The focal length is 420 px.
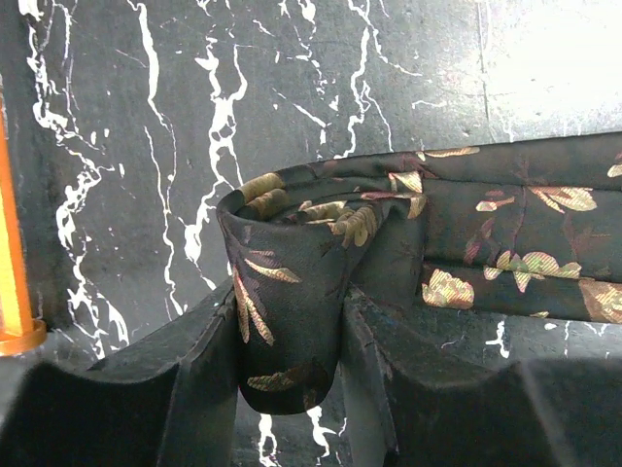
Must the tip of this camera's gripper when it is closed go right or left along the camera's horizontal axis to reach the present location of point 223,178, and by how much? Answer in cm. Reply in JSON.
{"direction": "left", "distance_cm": 3.8}

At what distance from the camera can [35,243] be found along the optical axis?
0.289 metres

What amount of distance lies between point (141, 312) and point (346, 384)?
0.185 m

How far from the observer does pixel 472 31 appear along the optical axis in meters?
0.162

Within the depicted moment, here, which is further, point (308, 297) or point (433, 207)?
point (433, 207)

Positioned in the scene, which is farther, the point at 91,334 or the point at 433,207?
the point at 91,334

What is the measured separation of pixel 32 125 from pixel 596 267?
31.9cm

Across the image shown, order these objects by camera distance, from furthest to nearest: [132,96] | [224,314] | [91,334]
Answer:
[91,334], [132,96], [224,314]

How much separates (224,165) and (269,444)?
0.519 ft

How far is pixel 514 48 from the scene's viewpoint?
158mm

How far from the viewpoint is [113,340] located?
0.274 meters

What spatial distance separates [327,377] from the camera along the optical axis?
0.119 metres

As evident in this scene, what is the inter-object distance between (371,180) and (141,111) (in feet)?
0.456

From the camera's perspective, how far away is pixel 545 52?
15.4cm

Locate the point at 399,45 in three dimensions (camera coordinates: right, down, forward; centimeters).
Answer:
(3.6, -7.7, 17.3)

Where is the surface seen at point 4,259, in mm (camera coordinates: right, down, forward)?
(-203, 17, 268)

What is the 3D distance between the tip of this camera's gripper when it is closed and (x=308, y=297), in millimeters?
43

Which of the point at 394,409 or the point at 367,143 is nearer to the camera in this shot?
the point at 394,409

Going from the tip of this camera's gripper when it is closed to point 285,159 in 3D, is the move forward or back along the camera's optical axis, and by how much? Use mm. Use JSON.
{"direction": "forward", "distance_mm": 53}

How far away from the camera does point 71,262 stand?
27.7cm

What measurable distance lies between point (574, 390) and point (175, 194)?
0.224 m

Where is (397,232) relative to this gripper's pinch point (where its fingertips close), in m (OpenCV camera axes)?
(0.039, -0.020, 0.005)

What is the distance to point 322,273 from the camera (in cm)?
10.6

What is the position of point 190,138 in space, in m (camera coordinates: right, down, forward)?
(-0.064, -0.050, 0.221)

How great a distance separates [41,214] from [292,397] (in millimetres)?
252

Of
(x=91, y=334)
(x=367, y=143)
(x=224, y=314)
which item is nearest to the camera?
(x=224, y=314)

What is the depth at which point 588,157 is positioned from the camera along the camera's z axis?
150mm
